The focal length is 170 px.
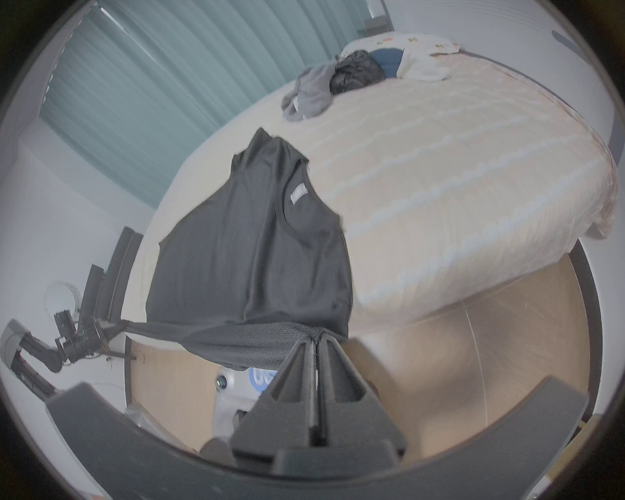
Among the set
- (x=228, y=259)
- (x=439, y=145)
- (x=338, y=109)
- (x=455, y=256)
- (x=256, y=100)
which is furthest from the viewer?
(x=256, y=100)

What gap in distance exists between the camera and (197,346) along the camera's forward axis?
216mm

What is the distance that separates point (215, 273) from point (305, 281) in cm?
19.6

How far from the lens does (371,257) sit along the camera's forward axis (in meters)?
0.179

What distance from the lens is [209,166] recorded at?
0.641 meters

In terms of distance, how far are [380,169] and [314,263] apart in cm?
16.6

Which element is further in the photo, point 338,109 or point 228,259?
point 338,109

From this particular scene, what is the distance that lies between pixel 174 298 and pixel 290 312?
31.4 cm

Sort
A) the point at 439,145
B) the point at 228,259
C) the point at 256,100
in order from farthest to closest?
the point at 256,100, the point at 228,259, the point at 439,145

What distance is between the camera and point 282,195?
285mm

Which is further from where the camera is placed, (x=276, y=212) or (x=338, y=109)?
(x=338, y=109)

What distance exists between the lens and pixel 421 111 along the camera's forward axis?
23.5 cm

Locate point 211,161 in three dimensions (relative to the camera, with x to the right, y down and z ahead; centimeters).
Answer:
(-47.0, -41.3, 66.1)

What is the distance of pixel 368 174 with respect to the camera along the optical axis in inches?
8.95

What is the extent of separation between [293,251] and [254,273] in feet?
0.208

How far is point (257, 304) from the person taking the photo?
206mm

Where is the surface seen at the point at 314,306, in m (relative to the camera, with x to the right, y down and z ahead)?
(0.003, 0.059, 0.173)

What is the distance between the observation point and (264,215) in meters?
0.276

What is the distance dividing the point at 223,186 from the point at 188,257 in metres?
0.213

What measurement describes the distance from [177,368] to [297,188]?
139.8 centimetres

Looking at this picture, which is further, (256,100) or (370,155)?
(256,100)

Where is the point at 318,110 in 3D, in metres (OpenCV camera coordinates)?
(0.018, -0.373, 0.370)

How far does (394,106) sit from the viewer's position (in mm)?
274
